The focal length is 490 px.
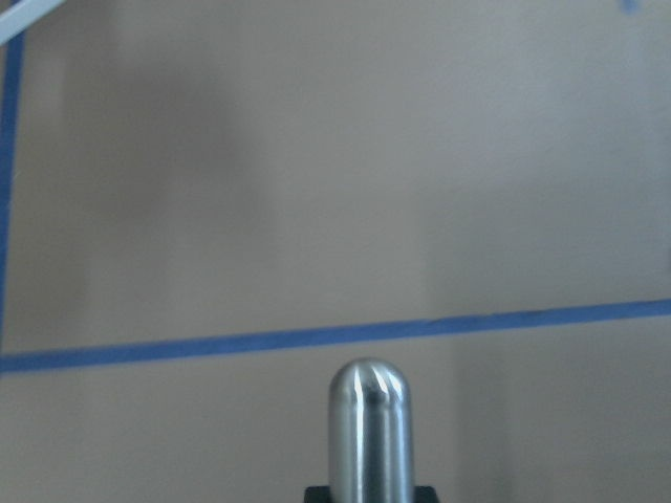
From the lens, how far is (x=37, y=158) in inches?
10.44

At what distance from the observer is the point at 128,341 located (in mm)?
251

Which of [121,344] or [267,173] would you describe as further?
[267,173]

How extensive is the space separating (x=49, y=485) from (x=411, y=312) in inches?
7.85

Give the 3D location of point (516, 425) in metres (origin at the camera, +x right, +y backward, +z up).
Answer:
(0.097, -0.264, -0.093)

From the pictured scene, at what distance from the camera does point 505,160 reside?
0.30m

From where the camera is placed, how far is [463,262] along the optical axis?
0.28m

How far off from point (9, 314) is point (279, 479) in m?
0.16

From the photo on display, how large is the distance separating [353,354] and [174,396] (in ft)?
0.31

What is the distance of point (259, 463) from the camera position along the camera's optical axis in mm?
246

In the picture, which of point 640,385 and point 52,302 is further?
point 640,385

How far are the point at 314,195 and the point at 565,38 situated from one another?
0.655 ft

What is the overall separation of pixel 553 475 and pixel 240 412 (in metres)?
0.17

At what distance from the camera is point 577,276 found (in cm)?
28.6

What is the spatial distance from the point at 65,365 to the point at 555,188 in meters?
0.29

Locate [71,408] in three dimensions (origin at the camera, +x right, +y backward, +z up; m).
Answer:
(-0.131, -0.241, -0.076)

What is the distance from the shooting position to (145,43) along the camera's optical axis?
285 mm

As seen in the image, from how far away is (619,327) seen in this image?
0.28 meters

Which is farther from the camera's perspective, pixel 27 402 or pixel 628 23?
pixel 628 23

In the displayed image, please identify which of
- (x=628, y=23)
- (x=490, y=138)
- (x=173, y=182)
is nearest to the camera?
(x=173, y=182)

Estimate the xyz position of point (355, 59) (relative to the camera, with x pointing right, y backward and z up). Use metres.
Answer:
(0.012, -0.299, 0.120)

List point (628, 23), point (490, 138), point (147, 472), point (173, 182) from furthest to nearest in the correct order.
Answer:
point (628, 23) > point (490, 138) > point (173, 182) > point (147, 472)

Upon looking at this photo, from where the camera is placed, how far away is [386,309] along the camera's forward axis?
269mm
